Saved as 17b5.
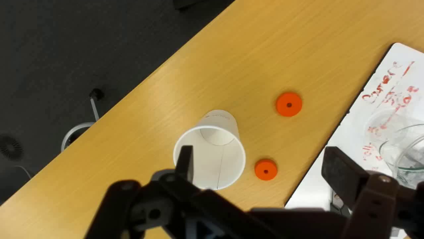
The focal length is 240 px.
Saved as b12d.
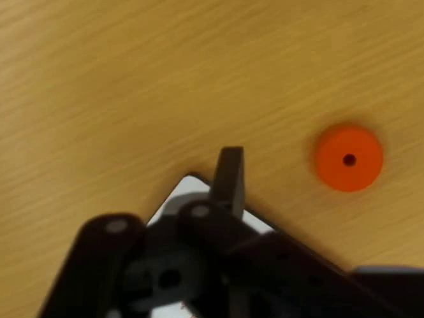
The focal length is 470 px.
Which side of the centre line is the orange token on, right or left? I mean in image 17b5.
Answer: right
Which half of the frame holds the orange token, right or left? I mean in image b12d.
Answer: right
